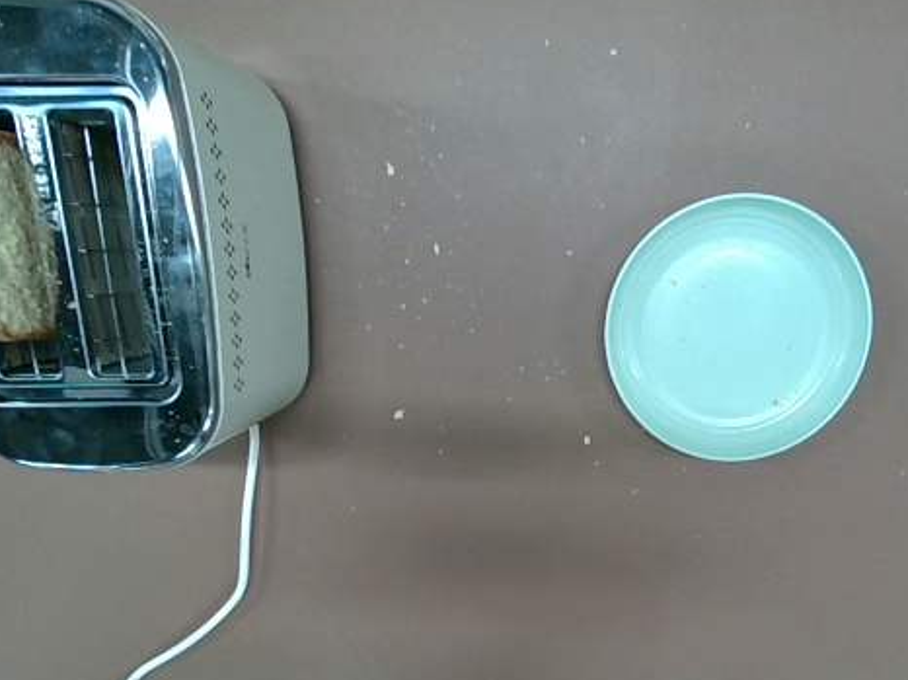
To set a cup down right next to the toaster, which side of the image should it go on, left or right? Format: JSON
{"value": "left"}

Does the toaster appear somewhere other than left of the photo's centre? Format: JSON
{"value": "no"}

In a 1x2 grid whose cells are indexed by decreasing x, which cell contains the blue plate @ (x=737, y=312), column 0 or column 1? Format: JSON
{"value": "column 0"}

